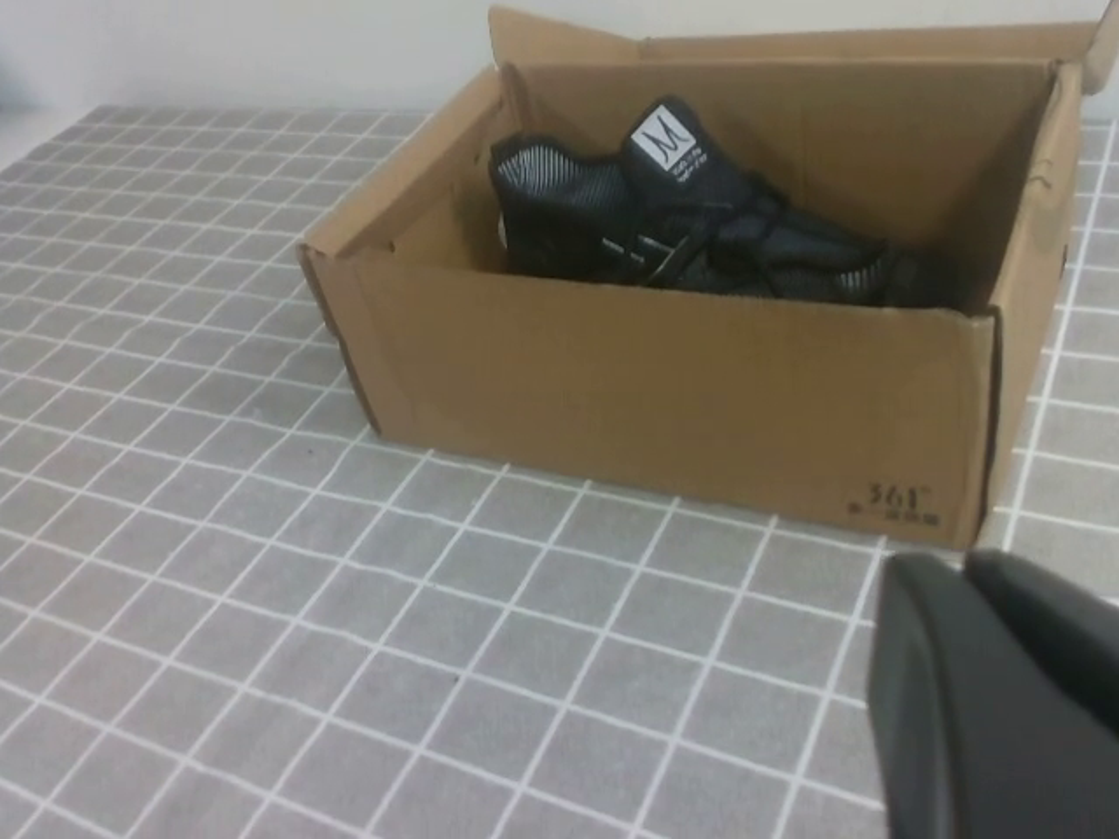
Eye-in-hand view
more remote of the shoe box near (852, 418) and the tongue label near (661, 138) ... The tongue label
the tongue label near (661, 138) est. width ... 28 mm
